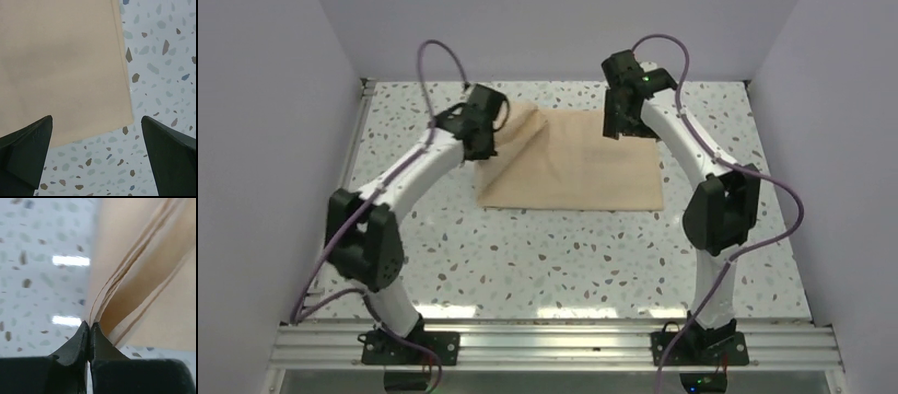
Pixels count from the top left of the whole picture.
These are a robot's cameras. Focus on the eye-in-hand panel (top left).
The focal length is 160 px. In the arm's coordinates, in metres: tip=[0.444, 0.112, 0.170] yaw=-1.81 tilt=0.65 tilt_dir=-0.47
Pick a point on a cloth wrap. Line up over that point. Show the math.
Cloth wrap: at (46, 70)
Spot straight below the gripper: (83, 90)
Gap right in the picture ≈ -0.063 m
Gap up in the picture ≈ 0.038 m
Picture right, in the arm's axes = (cos(yaw), sin(yaw)) = (cos(-1.81), sin(-1.81)) = (-0.237, -0.972)
Picture up, in the arm's axes = (-sin(yaw), cos(yaw)) = (0.972, -0.237)
Move = gap right * picture right + gap up * picture up = -0.063 * (-0.237, -0.972) + 0.038 * (0.972, -0.237) = (0.052, 0.052) m
New position = tip + move = (0.444, 0.112) + (0.052, 0.052) = (0.496, 0.164) m
Distance to move = sqrt(0.052^2 + 0.052^2) = 0.074 m
Lined up before moving (within 0.02 m)? 0.074 >= 0.02, so no
